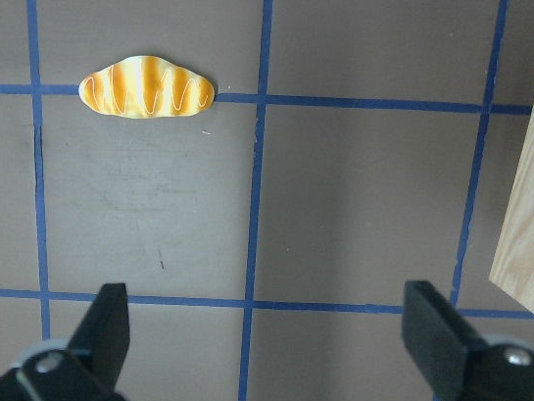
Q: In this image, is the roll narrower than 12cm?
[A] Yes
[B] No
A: A
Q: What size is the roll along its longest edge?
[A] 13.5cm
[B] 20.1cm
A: A
